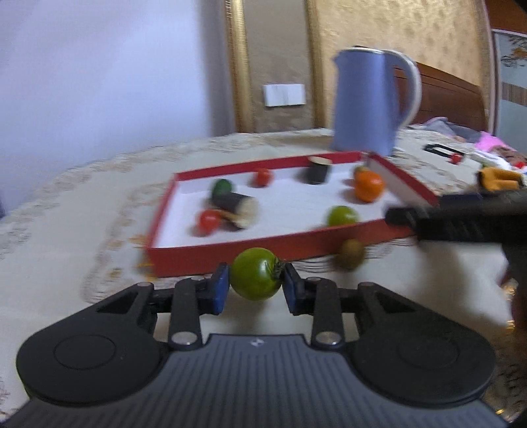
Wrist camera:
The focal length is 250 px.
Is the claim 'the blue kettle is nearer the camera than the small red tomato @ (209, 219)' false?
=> Yes.
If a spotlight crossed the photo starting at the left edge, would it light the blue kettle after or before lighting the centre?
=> After.
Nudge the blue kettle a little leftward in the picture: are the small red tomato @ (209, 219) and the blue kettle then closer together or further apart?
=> Closer together.
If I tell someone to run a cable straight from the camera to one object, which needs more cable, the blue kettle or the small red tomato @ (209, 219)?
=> The blue kettle.
